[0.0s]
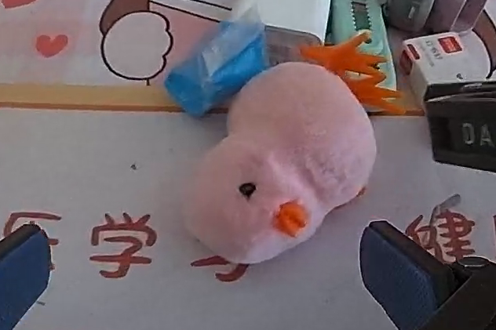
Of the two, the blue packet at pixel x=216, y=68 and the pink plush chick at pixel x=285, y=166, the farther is the blue packet.
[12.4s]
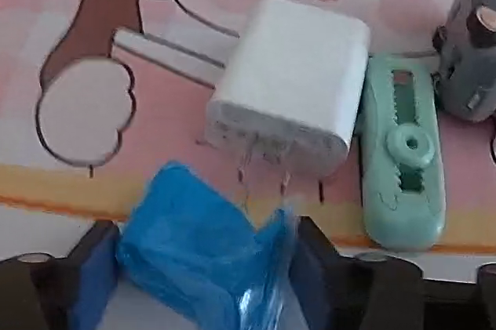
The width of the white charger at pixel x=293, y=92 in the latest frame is 4 centimeters.
